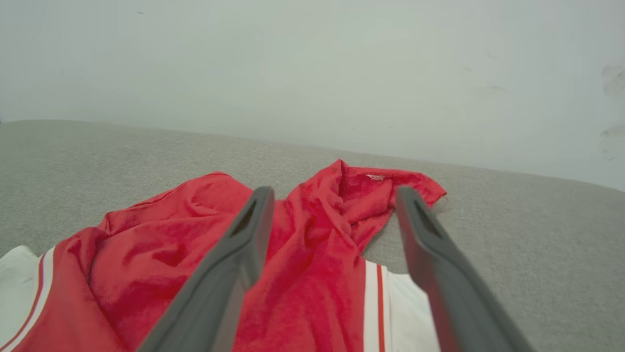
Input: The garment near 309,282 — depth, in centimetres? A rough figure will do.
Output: ~24 centimetres
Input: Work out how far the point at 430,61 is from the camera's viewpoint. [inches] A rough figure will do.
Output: ~20 inches
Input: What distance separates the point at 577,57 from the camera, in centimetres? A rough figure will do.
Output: ~43 centimetres
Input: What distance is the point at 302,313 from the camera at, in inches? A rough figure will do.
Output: ~9 inches
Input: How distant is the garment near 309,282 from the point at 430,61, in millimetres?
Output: ~422 millimetres
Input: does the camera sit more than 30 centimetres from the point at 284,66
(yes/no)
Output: yes
